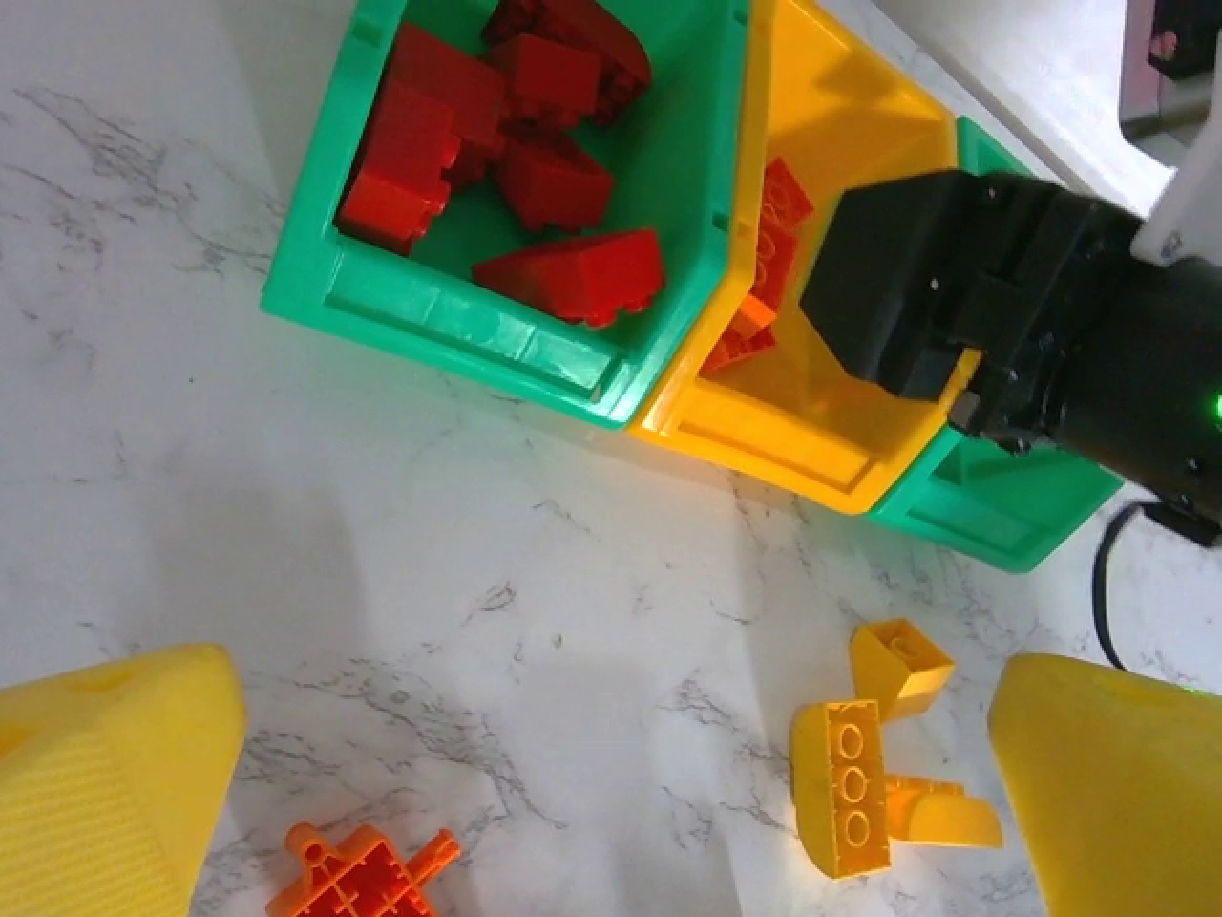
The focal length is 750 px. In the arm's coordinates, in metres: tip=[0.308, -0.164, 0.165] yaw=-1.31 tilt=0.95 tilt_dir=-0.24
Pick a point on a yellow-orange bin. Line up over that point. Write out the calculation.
Yellow-orange bin: at (829, 109)
Going straight down, the gripper lands at: (326, 672)
Error right in the image ≈ 0.174 m
Error up in the image ≈ 0.239 m
Image right, in the arm's axes = (cos(yaw), sin(yaw)) = (cos(-1.31), sin(-1.31)) = (0.258, -0.966)
Image up, in the arm's axes = (-sin(yaw), cos(yaw)) = (0.966, 0.258)
Move = error right * image right + error up * image up = 0.174 * (0.258, -0.966) + 0.239 * (0.966, 0.258) = (0.276, -0.106) m
Target = tip + move = (0.308, -0.164) + (0.276, -0.106) = (0.584, -0.270) m
Distance to move = sqrt(0.276^2 + (-0.106)^2) = 0.296 m
Lined up already (within 0.02 m)? 0.296 >= 0.02, so no
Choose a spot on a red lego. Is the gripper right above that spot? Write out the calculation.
Red lego: at (596, 277)
Going straight down, the gripper lands at: (326, 672)
Error right in the image ≈ 0.050 m
Error up in the image ≈ 0.114 m
Image right, in the arm's axes = (cos(yaw), sin(yaw)) = (cos(-1.31), sin(-1.31)) = (0.258, -0.966)
Image up, in the arm's axes = (-sin(yaw), cos(yaw)) = (0.966, 0.258)
Move = error right * image right + error up * image up = 0.050 * (0.258, -0.966) + 0.114 * (0.966, 0.258) = (0.123, -0.019) m
Target = tip + move = (0.308, -0.164) + (0.123, -0.019) = (0.431, -0.183) m
Distance to move = sqrt(0.123^2 + (-0.019)^2) = 0.124 m
Lined up (within 0.02 m)? 0.124 >= 0.02, so no
